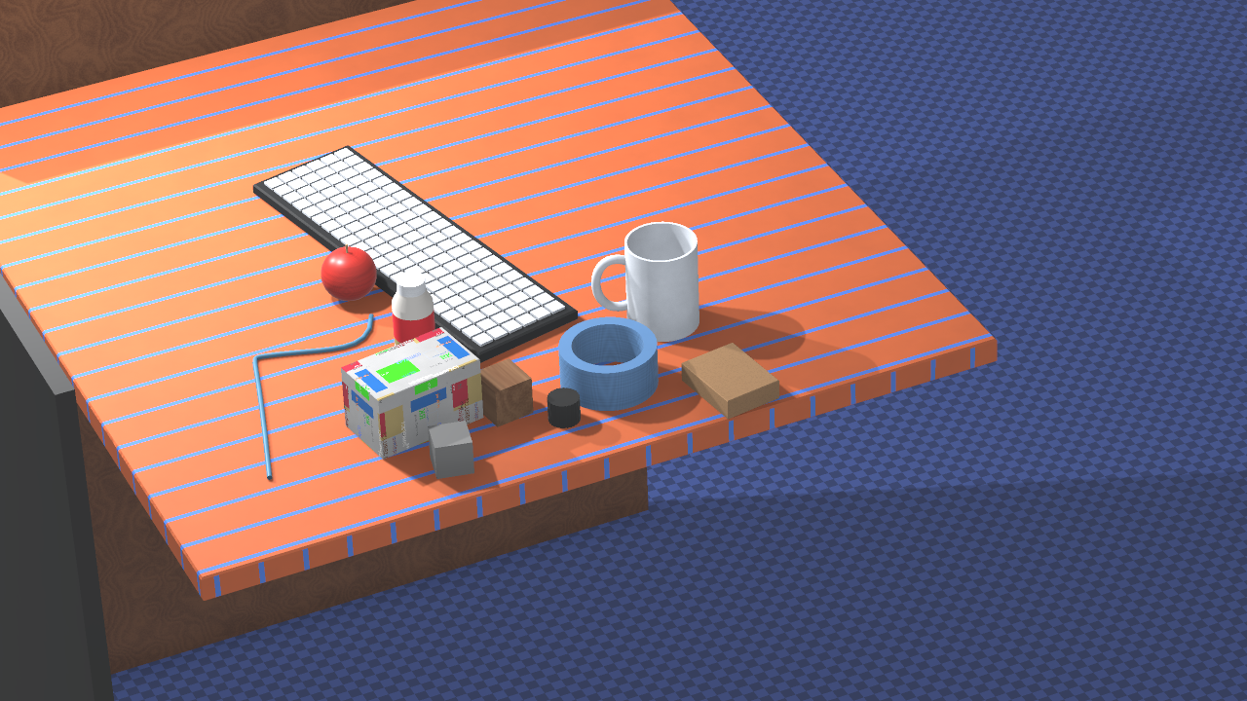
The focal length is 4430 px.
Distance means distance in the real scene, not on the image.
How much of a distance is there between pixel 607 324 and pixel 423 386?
0.232 m

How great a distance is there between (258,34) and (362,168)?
0.345m

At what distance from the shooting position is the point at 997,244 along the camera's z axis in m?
6.384

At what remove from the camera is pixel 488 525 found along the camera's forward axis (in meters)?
5.782

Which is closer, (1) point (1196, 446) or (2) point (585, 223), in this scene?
(2) point (585, 223)

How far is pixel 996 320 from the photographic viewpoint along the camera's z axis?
622.6cm

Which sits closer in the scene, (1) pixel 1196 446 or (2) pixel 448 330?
(2) pixel 448 330

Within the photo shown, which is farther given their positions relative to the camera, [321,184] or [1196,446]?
[1196,446]

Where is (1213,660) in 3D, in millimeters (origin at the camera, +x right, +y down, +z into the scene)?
(745, 392, 5591)

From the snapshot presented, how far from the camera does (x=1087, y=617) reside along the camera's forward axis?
5.670 meters

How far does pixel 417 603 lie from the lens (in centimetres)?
573.9

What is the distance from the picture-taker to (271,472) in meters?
4.521

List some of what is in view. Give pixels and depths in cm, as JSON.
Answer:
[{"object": "bottle", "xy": [411, 308], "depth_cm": 464.3}, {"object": "keyboard", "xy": [418, 242], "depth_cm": 483.9}]

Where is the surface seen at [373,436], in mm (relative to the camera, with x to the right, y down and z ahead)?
(-256, 88, 4539)

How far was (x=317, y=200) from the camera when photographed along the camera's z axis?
4.916m

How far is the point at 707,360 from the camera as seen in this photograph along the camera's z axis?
4.626 m

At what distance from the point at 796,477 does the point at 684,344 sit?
4.159 feet

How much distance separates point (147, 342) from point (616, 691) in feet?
3.540
